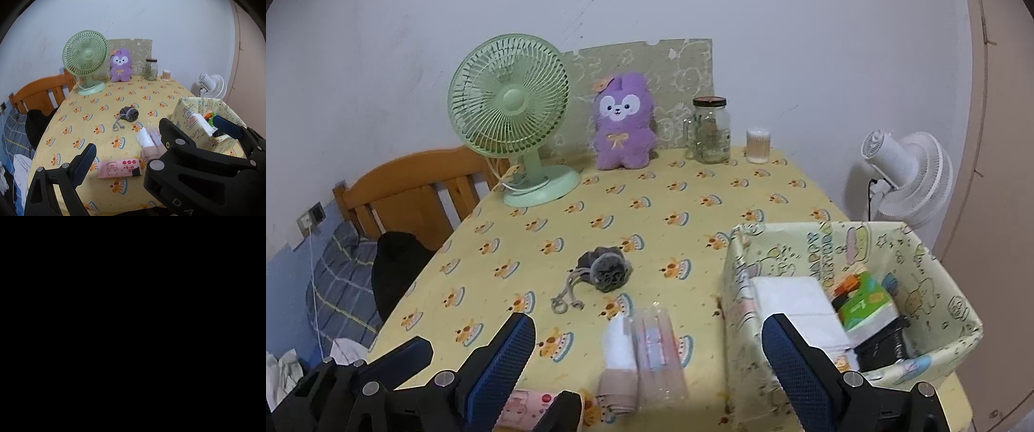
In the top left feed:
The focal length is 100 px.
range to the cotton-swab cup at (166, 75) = 24.2 inches
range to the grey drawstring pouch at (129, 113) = 12.0 inches
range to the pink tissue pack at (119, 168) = 7.7 inches
